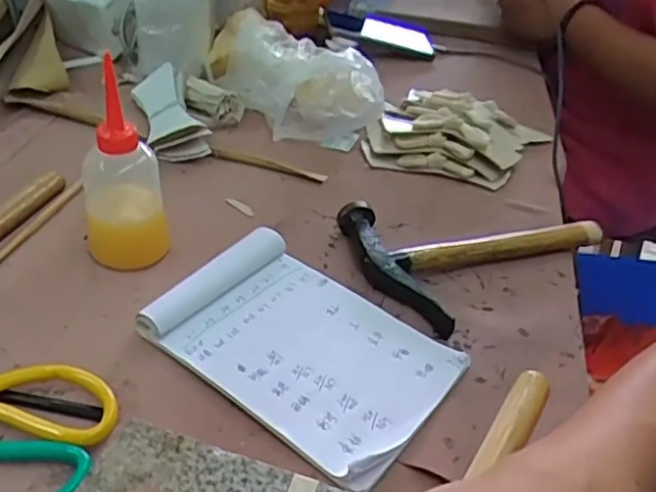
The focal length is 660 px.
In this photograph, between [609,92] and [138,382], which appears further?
[609,92]

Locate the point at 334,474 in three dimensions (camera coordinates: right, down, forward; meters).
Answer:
(0.004, 0.140, 0.403)

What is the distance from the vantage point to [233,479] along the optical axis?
14.66 inches

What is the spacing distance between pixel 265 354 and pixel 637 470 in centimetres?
26.9

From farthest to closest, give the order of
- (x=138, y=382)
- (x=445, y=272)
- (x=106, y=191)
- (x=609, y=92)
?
(x=609, y=92), (x=445, y=272), (x=106, y=191), (x=138, y=382)

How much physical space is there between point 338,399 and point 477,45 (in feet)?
2.477

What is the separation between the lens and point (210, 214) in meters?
0.612

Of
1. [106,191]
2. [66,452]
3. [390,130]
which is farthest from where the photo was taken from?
[390,130]

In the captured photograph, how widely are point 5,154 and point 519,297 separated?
0.517m

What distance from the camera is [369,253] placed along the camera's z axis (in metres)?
0.545

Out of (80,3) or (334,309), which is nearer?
(334,309)

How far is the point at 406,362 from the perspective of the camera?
1.567 ft

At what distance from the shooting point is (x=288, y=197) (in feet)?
2.099

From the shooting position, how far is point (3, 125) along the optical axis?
67.9 cm

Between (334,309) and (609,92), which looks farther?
(609,92)

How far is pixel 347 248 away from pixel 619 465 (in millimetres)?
344

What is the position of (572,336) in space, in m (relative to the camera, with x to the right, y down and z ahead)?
(0.194, 0.072, 0.523)

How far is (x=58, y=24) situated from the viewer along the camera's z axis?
0.807 meters

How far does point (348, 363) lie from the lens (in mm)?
471

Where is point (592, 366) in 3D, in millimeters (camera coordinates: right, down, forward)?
(382, 173, 951)

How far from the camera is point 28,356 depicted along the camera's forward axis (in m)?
0.461

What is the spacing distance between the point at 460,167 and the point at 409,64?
31.8 centimetres

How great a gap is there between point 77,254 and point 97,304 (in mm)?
59
